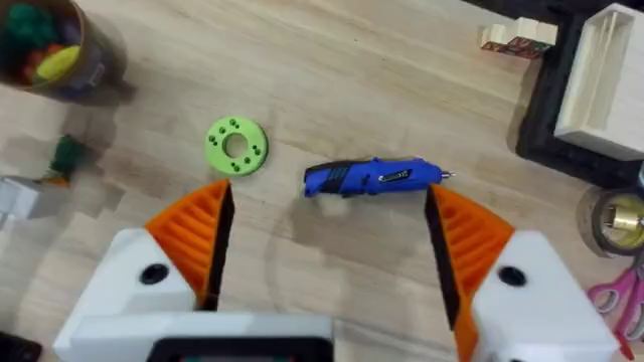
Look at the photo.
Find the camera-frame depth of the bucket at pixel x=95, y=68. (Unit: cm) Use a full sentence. In this image, the depth of the bucket at pixel x=95, y=68 is roughly 49.8 cm.
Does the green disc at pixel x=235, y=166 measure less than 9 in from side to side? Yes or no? Yes.
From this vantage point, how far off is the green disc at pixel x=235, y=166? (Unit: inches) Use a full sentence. The green disc at pixel x=235, y=166 is at a depth of 21.1 in.
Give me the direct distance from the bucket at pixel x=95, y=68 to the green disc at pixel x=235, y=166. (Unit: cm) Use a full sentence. The distance from the bucket at pixel x=95, y=68 to the green disc at pixel x=235, y=166 is 22.8 cm.
